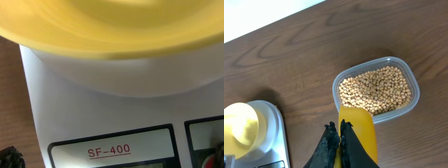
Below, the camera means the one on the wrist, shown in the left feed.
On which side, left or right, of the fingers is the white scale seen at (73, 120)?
From what I can see, left.
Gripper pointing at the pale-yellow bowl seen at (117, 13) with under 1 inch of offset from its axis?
No
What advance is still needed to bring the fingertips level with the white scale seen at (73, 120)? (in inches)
Roughly 0.7 inches ahead of the tips.
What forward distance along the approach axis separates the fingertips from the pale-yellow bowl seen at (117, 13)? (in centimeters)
Approximately 2.0 centimeters.
